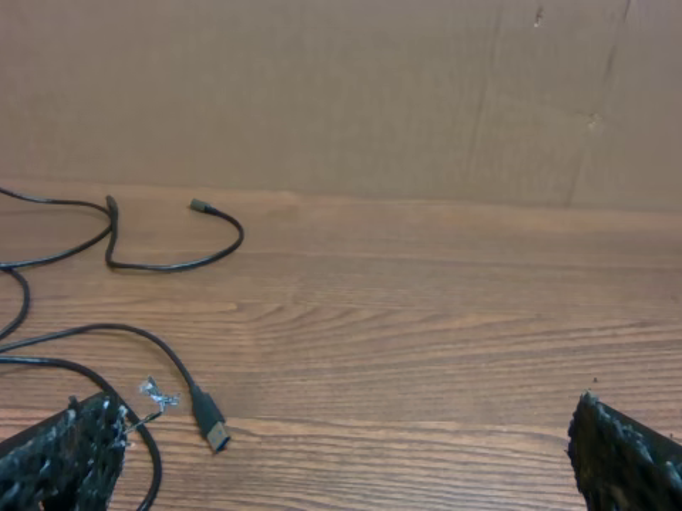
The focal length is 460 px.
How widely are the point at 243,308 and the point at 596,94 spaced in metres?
0.491

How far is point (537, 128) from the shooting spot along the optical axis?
57.6 cm

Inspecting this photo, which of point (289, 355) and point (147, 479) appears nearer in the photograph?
point (147, 479)

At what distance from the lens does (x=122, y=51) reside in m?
0.542

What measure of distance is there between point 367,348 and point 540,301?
178mm

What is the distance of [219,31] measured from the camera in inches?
20.88

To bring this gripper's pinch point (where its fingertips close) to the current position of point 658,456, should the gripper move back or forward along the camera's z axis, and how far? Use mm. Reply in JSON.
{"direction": "back", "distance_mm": 27}

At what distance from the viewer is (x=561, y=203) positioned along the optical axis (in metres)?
0.625

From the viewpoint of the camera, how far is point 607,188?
0.613 metres

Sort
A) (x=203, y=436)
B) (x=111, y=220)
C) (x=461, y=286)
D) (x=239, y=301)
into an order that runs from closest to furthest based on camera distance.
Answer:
(x=203, y=436) → (x=239, y=301) → (x=461, y=286) → (x=111, y=220)

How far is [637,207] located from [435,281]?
0.379 metres

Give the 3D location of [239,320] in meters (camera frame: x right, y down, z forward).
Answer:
(-0.084, 0.054, 0.384)

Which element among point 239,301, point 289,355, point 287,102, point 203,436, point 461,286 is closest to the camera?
point 203,436

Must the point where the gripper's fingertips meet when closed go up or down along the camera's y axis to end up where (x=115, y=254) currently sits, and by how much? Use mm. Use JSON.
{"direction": "up", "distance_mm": 35}

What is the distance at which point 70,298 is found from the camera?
400 millimetres

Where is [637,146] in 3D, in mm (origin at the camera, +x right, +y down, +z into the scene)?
(385, -141, 584)

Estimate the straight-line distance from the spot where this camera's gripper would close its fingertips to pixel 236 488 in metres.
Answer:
0.198

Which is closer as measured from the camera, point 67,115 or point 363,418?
point 363,418

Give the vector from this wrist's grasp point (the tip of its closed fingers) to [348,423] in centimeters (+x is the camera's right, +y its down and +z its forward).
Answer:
(0.3, 7.5, 20.3)

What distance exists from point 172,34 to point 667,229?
25.49 inches

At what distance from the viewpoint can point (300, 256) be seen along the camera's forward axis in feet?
1.564

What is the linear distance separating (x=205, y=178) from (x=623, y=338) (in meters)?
0.510

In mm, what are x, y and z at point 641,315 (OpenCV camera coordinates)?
(274, 55, 409)

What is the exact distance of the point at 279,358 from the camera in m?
0.348

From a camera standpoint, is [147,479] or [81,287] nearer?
[147,479]

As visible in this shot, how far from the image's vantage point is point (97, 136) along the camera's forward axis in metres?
0.592
